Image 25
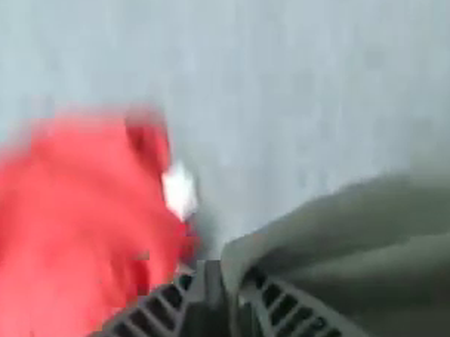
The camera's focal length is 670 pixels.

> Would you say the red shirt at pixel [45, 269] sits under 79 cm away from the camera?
yes
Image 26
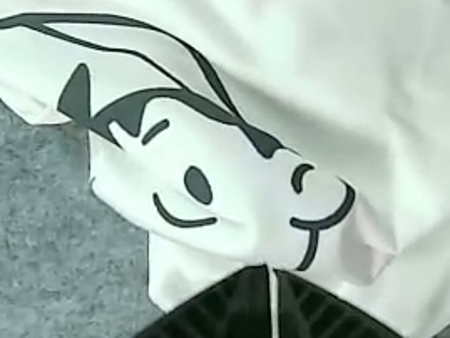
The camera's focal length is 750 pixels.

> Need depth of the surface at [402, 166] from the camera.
approximately 19.9 cm
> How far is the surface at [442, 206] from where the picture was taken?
approximately 19.8 cm
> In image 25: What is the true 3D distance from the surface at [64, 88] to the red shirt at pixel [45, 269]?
approximately 14.1 cm
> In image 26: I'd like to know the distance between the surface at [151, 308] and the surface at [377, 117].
approximately 11.4 cm
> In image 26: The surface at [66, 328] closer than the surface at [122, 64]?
no
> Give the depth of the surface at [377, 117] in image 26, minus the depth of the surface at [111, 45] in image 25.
-23.3 cm
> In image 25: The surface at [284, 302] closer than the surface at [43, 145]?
yes
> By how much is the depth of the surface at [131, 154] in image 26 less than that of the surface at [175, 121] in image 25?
20.6 cm
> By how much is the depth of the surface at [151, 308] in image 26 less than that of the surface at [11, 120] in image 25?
16.1 cm
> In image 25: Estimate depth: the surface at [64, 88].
approximately 42.9 cm
